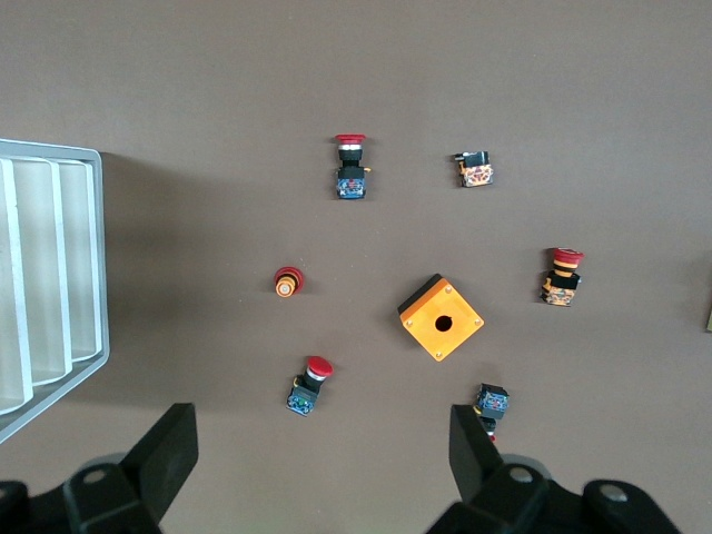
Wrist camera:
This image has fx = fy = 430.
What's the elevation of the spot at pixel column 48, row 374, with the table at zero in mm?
It's 98mm up.
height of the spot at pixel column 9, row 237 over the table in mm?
Its height is 154mm.
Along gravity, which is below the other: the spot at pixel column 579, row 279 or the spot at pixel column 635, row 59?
The spot at pixel column 635, row 59 is lower.
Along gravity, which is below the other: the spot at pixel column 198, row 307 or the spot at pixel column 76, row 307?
It's the spot at pixel column 198, row 307.
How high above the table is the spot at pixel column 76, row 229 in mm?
Its height is 43mm.
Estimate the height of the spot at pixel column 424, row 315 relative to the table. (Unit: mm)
It's 62mm up.
